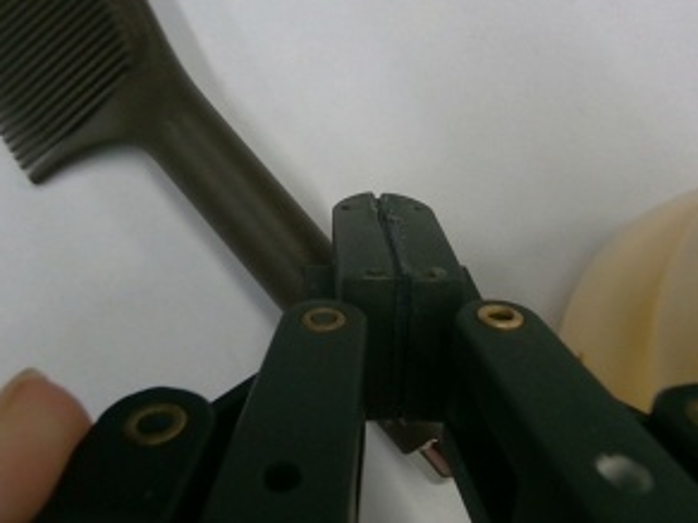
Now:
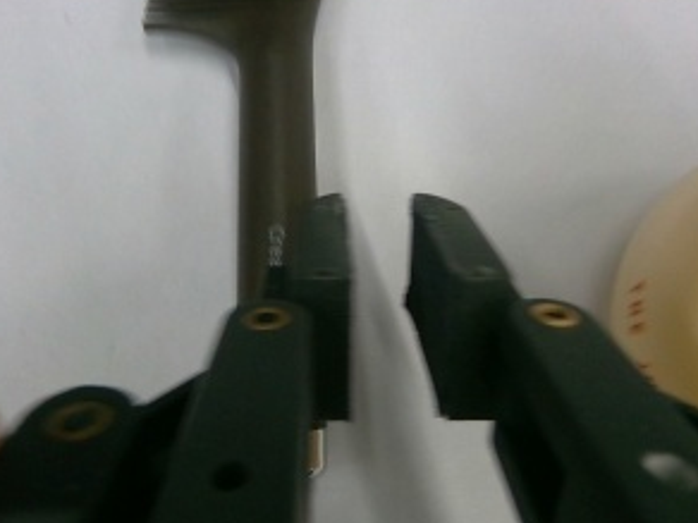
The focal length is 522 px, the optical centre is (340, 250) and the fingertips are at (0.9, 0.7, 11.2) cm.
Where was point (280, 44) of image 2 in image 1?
[176, 103]
